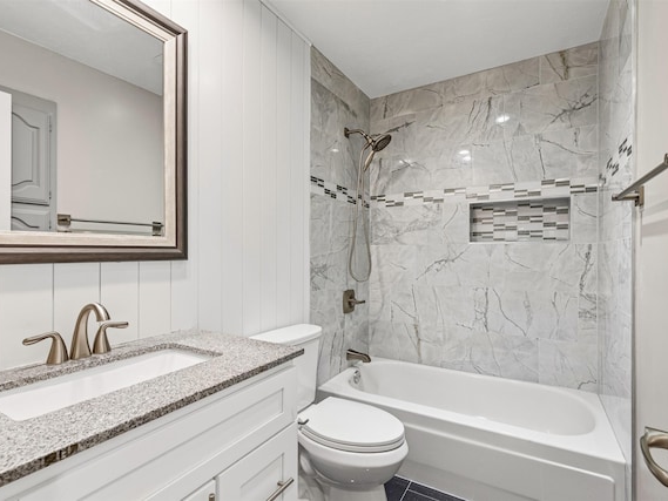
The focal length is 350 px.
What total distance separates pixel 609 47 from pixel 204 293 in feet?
7.50

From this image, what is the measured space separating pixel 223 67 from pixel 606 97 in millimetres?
1934

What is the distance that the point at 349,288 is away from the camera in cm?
254

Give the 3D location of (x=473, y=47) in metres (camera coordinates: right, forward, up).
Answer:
(0.86, 2.12, 1.25)

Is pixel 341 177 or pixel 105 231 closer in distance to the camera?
pixel 105 231

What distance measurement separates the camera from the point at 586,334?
6.77 ft

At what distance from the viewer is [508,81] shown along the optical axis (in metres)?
2.30

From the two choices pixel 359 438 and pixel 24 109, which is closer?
pixel 24 109

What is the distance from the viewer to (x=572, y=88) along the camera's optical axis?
211cm

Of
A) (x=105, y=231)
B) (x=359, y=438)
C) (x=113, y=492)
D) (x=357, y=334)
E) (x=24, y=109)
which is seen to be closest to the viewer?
(x=113, y=492)

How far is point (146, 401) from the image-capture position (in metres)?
0.75

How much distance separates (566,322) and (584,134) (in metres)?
1.15

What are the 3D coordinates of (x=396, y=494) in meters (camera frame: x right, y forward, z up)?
(0.34, 1.86, -1.31)

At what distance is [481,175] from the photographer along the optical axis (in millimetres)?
2375

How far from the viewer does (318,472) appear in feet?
5.17

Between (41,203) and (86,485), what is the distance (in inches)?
30.2

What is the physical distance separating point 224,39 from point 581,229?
221 cm

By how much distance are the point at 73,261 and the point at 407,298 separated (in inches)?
83.4

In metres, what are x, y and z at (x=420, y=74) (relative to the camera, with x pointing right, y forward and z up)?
(0.62, 2.45, 1.24)

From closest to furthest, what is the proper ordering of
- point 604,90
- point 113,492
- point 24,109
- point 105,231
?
1. point 113,492
2. point 24,109
3. point 105,231
4. point 604,90

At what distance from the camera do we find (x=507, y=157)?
7.53 ft

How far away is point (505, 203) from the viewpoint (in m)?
2.38

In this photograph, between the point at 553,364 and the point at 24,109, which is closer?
the point at 24,109
